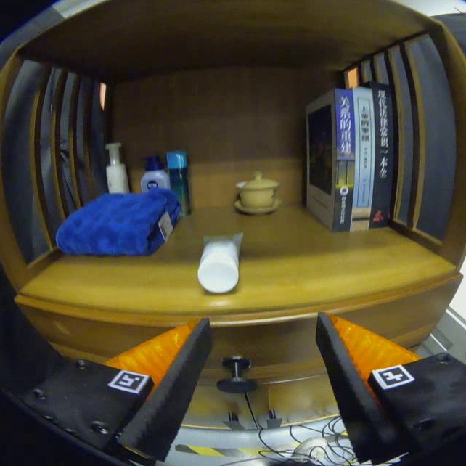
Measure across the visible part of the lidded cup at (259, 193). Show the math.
True size ~ 7.6 cm
Edge pixels: (237, 193), (276, 193)
Size in the image = 276 - 237 = 39 px
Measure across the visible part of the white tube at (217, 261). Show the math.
True size ~ 3.6 cm
Edge pixels: (200, 260), (239, 264)
Size in the image = sqrt((239 - 200)**2 + (264 - 260)**2) = 39 px
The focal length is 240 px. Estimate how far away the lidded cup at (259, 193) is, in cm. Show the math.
Depth = focal length * true size / size in the image = 240 * 7.6 / 39 = 46.8 cm
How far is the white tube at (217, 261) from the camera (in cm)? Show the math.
Depth = focal length * true size / size in the image = 240 * 3.6 / 39 = 22.2 cm
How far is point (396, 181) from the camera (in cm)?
33.2
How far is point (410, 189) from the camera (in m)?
0.31
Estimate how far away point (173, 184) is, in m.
0.46
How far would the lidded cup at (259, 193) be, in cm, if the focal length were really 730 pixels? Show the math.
Depth = focal length * true size / size in the image = 730 * 7.6 / 39 = 142.3 cm
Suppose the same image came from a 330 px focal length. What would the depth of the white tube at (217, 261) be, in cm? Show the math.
Depth = focal length * true size / size in the image = 330 * 3.6 / 39 = 30.5 cm
